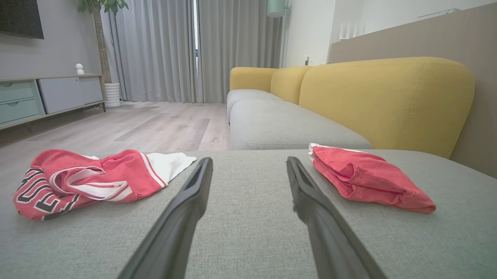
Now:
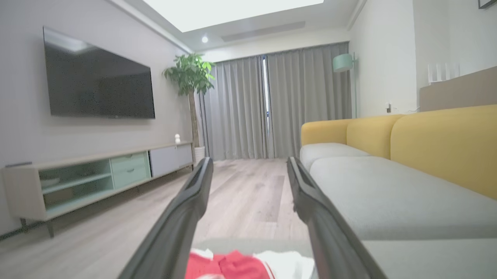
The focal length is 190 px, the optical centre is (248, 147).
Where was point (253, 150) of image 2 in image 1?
[180, 93]
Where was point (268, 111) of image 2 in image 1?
[197, 50]
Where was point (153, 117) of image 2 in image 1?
[40, 36]
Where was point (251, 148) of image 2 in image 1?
[178, 91]
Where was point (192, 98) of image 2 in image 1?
[98, 18]
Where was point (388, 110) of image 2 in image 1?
[306, 62]
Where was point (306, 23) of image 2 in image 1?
out of view
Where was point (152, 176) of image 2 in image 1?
[46, 113]
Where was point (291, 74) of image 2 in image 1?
[225, 10]
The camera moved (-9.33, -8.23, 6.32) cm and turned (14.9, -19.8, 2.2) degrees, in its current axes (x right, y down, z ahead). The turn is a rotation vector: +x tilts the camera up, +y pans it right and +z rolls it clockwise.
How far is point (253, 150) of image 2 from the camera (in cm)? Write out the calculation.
In image 1: (180, 93)
Lens distortion: small
With the camera's turn undone = (180, 93) rotated by (-14.9, 19.8, -2.2) degrees = (249, 147)
Shift in x = 249 - 253 = -4 px, too small to triangulate
Depth ≈ 390.5 cm
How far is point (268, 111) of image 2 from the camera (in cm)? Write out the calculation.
In image 1: (197, 50)
Lens distortion: small
With the camera's turn undone = (197, 50) rotated by (-14.9, 19.8, -2.2) degrees = (263, 109)
Shift in x = 263 - 268 = -5 px, too small to triangulate
Depth ≈ 379.8 cm
